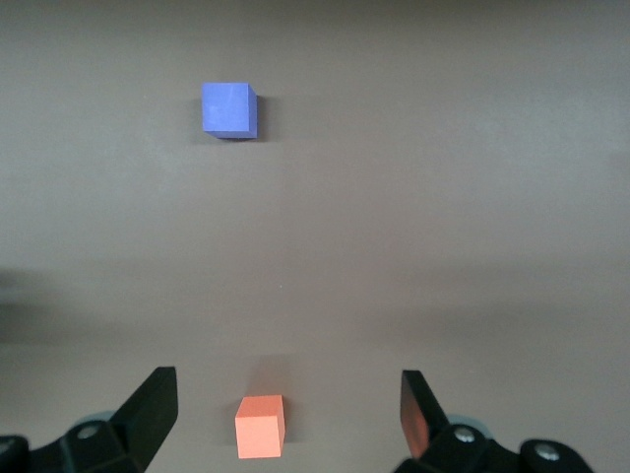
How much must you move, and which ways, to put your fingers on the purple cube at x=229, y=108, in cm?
Left: 9.5 centimeters, up: 18.3 centimeters and forward: 33.4 centimeters.
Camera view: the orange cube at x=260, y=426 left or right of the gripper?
Left.
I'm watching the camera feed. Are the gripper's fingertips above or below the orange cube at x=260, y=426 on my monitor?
Above.
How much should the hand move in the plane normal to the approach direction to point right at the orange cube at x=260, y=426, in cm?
Left: 6.6 centimeters and down: 24.6 centimeters.
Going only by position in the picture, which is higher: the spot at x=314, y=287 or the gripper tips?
The spot at x=314, y=287.
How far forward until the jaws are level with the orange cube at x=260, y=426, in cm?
34.3 centimeters.
